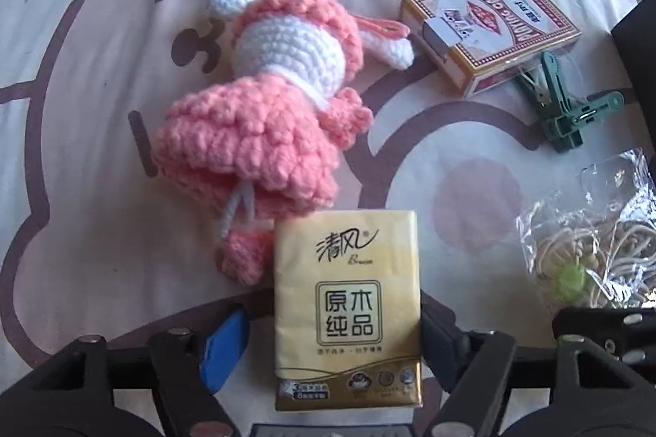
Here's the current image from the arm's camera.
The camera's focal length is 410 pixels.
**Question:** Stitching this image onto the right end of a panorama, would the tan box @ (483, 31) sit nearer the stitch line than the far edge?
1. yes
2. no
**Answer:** 2.

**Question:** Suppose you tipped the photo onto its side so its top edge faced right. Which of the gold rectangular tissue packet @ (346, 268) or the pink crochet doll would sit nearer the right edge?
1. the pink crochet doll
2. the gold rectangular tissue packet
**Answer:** 1.

